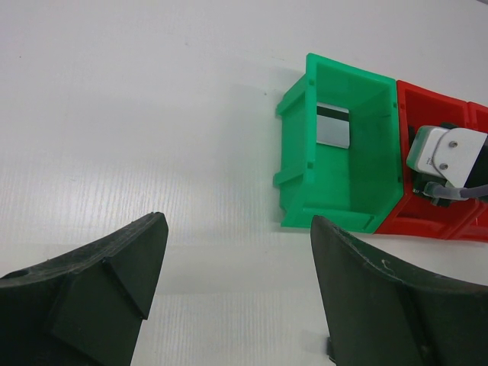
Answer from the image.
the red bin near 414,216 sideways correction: 0.22m right
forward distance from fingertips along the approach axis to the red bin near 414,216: 0.13m
